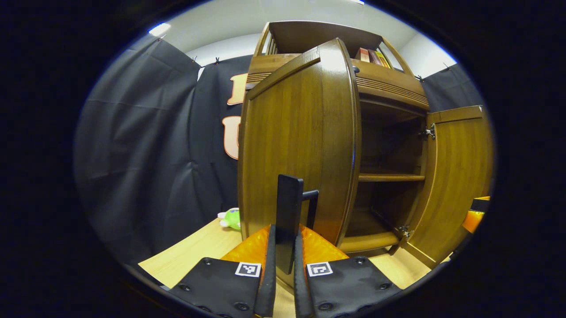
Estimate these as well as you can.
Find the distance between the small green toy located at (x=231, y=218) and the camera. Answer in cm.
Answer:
57.7
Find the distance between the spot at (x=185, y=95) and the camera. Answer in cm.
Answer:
76.6
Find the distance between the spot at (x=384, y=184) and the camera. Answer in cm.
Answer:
56.5
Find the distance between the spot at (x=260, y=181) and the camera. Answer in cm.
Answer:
27.9
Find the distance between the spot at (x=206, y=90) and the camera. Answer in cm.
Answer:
87.5
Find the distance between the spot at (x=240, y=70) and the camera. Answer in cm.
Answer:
84.8
